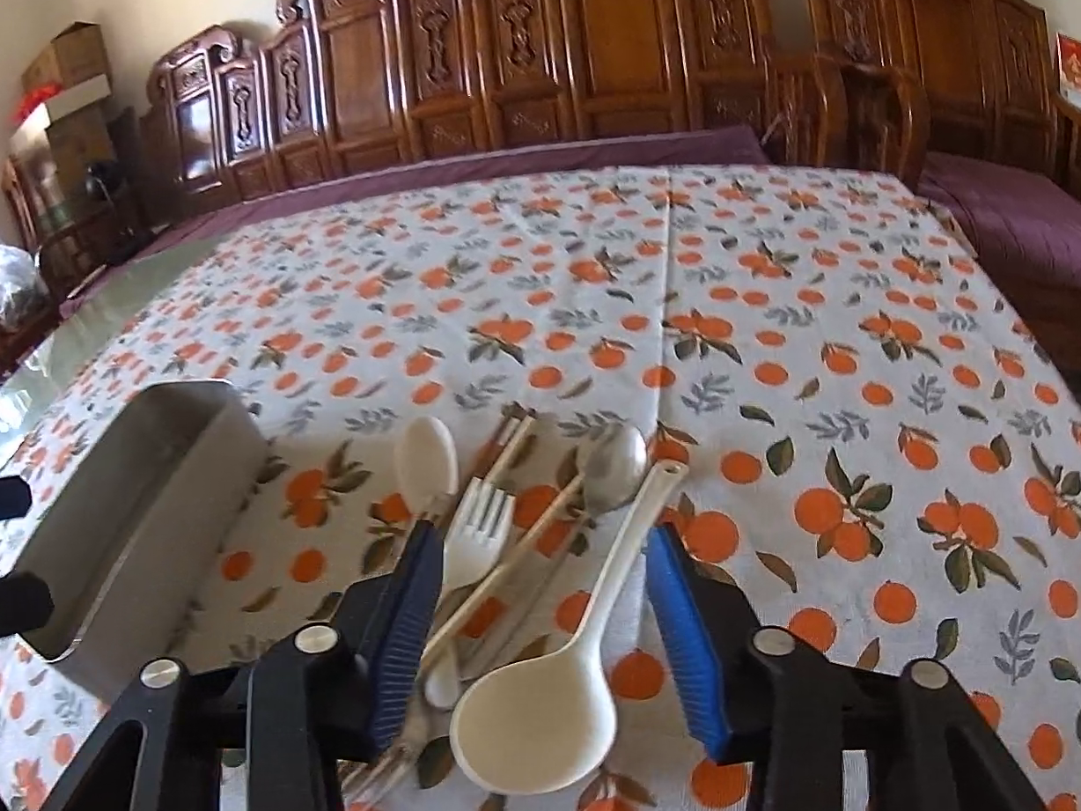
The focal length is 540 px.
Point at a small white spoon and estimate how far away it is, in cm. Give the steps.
Position in the image: (425, 459)
Endpoints: (393, 468), (458, 468)
Size in the image = 458 - 393 = 65 px
Actual size ≈ 3.5 cm
Distance from the camera = focal length · actual size / size in the image = 540 · 3.5 / 65 = 29.1 cm
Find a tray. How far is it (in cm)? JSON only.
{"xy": [135, 505], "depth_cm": 30.7}
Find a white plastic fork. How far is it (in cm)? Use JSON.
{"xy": [478, 527], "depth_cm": 23.2}
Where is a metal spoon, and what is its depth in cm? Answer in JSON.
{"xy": [619, 461], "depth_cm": 26.4}
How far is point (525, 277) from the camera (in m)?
0.446
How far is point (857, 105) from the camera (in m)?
0.709
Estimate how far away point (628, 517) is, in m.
0.244
